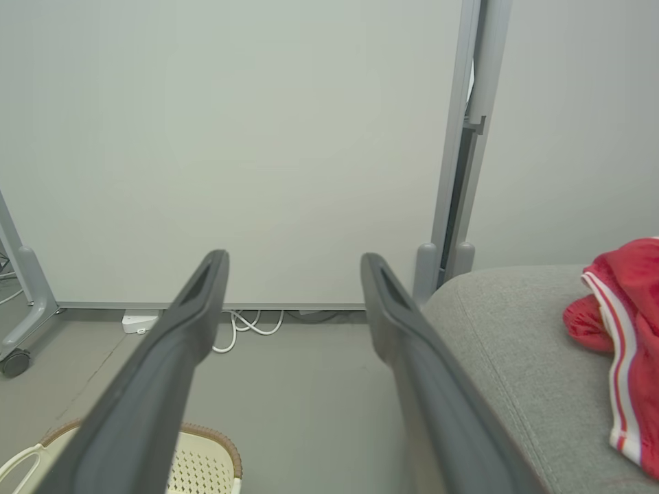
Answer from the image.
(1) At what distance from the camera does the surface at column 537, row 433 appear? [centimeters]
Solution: Looks like 25.9 centimeters.
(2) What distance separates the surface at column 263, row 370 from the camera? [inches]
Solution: About 29.5 inches.
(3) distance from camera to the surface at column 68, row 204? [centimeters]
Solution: Estimated at 69.8 centimeters.
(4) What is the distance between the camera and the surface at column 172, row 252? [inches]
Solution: 29.9 inches or so.
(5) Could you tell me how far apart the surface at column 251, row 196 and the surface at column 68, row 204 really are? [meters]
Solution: Around 0.423 meters, point to point.
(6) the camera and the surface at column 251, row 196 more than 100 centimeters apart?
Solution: No
